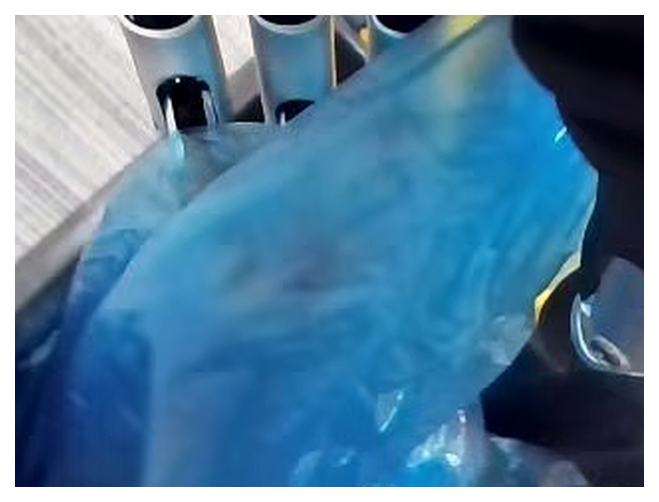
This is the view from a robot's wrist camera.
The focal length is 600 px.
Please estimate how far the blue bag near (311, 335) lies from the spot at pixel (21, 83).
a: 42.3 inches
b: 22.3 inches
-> b: 22.3 inches
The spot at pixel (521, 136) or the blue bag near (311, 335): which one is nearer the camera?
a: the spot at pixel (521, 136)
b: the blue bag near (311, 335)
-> a: the spot at pixel (521, 136)
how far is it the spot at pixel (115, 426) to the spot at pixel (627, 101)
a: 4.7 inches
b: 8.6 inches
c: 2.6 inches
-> a: 4.7 inches
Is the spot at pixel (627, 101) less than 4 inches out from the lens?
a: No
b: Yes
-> b: Yes
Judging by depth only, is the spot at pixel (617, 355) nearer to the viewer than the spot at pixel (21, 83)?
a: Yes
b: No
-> a: Yes
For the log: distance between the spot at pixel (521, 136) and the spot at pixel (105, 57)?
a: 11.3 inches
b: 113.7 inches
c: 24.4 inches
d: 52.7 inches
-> c: 24.4 inches
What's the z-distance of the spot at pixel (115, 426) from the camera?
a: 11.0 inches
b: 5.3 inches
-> b: 5.3 inches
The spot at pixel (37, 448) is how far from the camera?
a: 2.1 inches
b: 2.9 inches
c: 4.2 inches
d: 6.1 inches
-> d: 6.1 inches
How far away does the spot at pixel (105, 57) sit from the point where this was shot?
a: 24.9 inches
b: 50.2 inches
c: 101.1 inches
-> a: 24.9 inches
